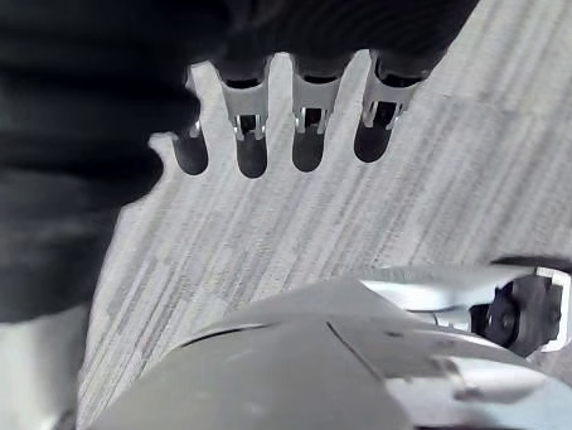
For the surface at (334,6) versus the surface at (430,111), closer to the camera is the surface at (334,6).
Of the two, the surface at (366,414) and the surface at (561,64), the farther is the surface at (561,64).
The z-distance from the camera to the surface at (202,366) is 11.1cm.
